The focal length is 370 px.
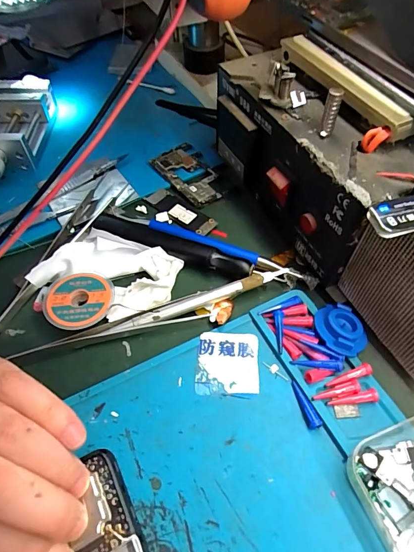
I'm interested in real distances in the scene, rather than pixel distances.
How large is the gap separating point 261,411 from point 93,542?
0.338 feet

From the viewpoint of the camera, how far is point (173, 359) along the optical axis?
22.9 centimetres

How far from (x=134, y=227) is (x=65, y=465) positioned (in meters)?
0.170

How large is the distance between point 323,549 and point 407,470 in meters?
0.056

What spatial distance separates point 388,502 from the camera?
178mm

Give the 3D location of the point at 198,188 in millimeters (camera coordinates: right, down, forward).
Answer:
(-7, -74, 315)

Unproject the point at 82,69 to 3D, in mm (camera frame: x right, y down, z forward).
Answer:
(-148, -245, 443)

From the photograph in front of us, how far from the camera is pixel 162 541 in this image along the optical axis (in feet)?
0.577

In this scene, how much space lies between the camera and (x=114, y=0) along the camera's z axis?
54.5cm

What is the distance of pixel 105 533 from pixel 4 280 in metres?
0.180

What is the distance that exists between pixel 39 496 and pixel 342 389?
0.517 feet

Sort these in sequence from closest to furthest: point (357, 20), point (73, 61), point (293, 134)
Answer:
1. point (293, 134)
2. point (357, 20)
3. point (73, 61)

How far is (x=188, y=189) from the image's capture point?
0.314 meters

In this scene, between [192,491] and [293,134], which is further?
[293,134]

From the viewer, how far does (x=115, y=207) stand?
300mm

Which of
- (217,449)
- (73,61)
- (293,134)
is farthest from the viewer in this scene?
(73,61)

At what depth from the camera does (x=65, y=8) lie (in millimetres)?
520

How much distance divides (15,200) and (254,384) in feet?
0.795

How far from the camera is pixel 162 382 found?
22.1 centimetres

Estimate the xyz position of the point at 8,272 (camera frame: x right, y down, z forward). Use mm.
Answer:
(-145, -3, 271)

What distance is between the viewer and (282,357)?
0.225 meters

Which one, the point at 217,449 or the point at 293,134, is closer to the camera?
the point at 217,449

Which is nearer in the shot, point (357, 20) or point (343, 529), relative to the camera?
point (343, 529)
